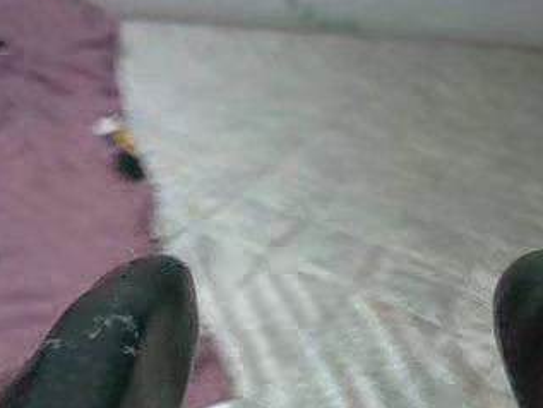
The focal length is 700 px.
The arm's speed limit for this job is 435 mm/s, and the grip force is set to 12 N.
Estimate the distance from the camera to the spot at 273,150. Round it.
Close to 94 cm.

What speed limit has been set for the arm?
The arm's speed limit is 435 mm/s.

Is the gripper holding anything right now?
Nothing that can be seen

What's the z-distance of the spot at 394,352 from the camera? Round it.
I'd estimate 63 cm.

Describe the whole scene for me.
The view is blurry and looks over a pale, streaky surface with a pinkish-purple cloth along the left side. A small item with white, yellow and black parts lies near the edge of the cloth. Two dark, rounded gripper fingers show at the bottom corners, and there is a pale band along the top.

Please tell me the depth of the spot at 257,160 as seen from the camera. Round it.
Roughly 91 cm.

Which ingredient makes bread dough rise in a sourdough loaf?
A sourdough starter with wild yeast

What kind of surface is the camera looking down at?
It is a pale, whitish-grey surface with faint streaks, partly covered by fabric on the left.

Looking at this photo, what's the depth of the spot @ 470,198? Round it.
91 cm from the camera.

